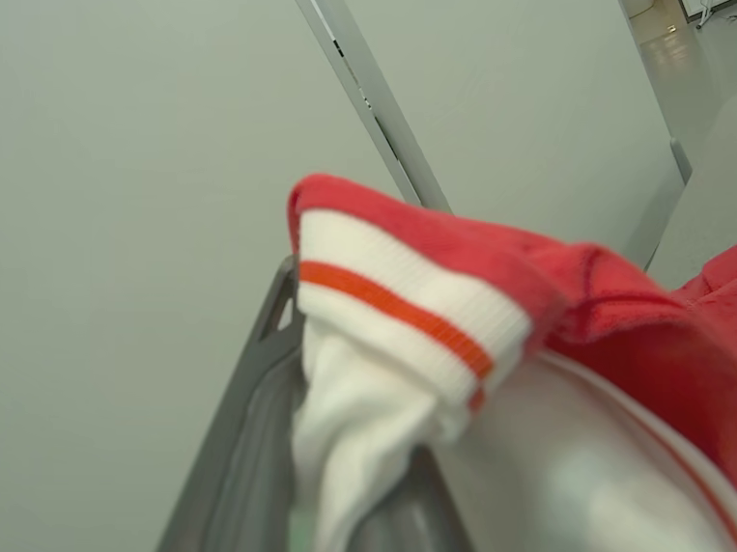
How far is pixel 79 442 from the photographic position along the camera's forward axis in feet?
1.384

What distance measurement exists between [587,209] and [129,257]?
96.9cm

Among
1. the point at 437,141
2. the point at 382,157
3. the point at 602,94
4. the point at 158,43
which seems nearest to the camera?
the point at 158,43

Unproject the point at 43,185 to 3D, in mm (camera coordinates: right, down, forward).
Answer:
(-305, -85, 399)

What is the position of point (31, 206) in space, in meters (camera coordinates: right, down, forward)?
(-0.312, -0.064, 0.391)

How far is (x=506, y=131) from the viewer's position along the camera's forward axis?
918 mm

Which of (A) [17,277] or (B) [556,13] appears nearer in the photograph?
(A) [17,277]

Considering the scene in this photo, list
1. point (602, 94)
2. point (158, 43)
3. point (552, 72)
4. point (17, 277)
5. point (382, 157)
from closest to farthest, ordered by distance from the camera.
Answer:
point (17, 277) → point (158, 43) → point (382, 157) → point (552, 72) → point (602, 94)

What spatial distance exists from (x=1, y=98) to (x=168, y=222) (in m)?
0.193

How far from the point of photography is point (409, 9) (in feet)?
2.509

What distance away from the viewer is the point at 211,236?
1.693 ft

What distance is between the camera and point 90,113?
1.393 feet

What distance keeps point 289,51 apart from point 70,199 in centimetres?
34.4

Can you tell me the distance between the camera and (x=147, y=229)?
0.467 m

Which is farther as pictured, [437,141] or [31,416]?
[437,141]

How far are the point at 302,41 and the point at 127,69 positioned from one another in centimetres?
25.2

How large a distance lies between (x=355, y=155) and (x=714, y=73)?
277.5cm

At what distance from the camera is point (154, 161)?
0.471m

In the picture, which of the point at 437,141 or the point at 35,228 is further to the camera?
the point at 437,141

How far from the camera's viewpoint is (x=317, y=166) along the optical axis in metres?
0.614

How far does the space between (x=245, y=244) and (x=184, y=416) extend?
0.204m

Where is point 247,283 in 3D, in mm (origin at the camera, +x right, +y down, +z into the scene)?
(-142, 8, 547)

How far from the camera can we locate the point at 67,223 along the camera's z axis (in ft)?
1.356
